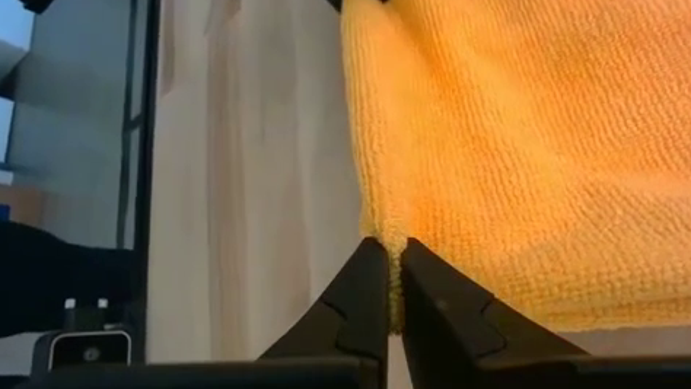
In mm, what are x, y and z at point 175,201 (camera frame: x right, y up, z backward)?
(-109, -4, -307)

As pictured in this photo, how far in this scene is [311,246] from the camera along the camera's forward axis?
0.23 metres

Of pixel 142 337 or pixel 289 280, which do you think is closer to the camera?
pixel 289 280

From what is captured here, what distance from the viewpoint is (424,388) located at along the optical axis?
0.08 metres

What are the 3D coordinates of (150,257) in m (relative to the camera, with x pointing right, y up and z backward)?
(-0.127, -0.041, -0.313)

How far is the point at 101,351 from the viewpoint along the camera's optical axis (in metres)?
0.28

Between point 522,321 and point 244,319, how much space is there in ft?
0.66

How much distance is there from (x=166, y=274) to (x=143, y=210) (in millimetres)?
58

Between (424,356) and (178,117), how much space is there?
28.6cm

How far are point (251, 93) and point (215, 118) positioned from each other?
3.5 cm

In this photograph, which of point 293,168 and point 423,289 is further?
point 293,168

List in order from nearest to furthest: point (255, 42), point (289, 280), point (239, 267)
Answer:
point (289, 280)
point (239, 267)
point (255, 42)

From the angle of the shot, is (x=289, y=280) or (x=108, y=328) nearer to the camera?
(x=289, y=280)

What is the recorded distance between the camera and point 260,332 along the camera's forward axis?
0.24 meters

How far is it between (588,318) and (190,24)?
32.5cm

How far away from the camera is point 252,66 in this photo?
282 mm

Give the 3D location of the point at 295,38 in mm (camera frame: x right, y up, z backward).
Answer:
(-28, 87, -262)

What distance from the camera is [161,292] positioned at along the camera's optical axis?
29.8 centimetres

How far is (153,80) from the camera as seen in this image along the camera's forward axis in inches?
14.13

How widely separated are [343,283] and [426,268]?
0.02 m

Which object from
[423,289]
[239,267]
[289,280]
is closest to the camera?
[423,289]

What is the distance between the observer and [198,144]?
0.30m

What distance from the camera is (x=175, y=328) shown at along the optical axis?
0.28m
